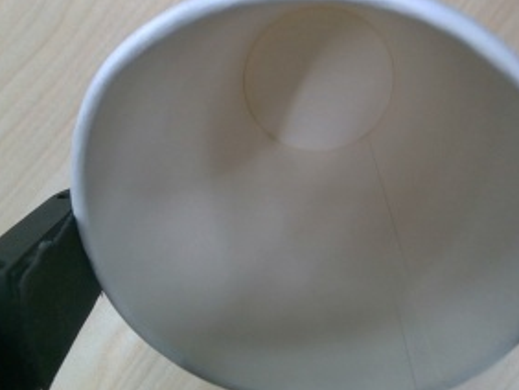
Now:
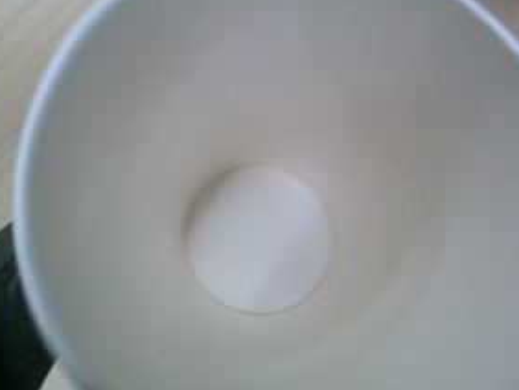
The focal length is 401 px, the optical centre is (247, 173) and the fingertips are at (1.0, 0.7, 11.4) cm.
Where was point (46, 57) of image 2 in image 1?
[114, 18]
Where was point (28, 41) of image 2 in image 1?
[95, 3]
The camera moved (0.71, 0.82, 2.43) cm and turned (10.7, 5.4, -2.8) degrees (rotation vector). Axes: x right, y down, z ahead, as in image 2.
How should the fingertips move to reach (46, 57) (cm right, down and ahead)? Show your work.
In image 1: (114, 18)
Lens distortion: small
Corrected for the turn = (114, 18) rotated by (-10.7, -5.4, 2.8) degrees = (85, 88)
Shift in x = 85 - 46 = 39 px
Pixels from centre = 85 - 247 = -162 px
Depth = (focal length * move right - pixels from centre * move ahead) / shift = (401 * 0.71 - (-162) * 2.43) / 39 = (284.71 - (-393.66)) / 39 = 678.37 / 39 = 17.4 cm
Right of the camera = (x - centre x) * depth / focal length = (46 - 247) * 17.4 / 401 = -8.7 cm
Down from the camera = (y - centre y) * depth / focal length = (57 - 173) * 17.4 / 401 = -5.0 cm
From the fingertips = (right, down, depth) - fingertips = (-8.7, -5.0, 17.4) - (1.0, 0.7, 11.4) = (-9.7, -5.7, 6.0) cm
Would closing now pinch that exact spot? no
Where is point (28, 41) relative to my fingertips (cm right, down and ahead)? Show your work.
In image 1: (95, 3)
Lens distortion: small
Corrected for the turn = (95, 3) rotated by (-10.7, -5.4, 2.8) degrees = (68, 73)
Shift in x = 68 - 28 = 40 px
Pixels from centre = 68 - 247 = -179 px
Depth = (focal length * move right - pixels from centre * move ahead) / shift = (401 * 0.71 - (-179) * 2.43) / 40 = (284.71 - (-434.97)) / 40 = 719.68 / 40 = 18.0 cm
Right of the camera = (x - centre x) * depth / focal length = (28 - 247) * 18.0 / 401 = -9.8 cm
Down from the camera = (y - centre y) * depth / focal length = (41 - 173) * 18.0 / 401 = -5.9 cm
From the fingertips = (right, down, depth) - fingertips = (-9.8, -5.9, 18.0) - (1.0, 0.7, 11.4) = (-10.8, -6.6, 6.6) cm
Would closing now pinch that exact spot? no
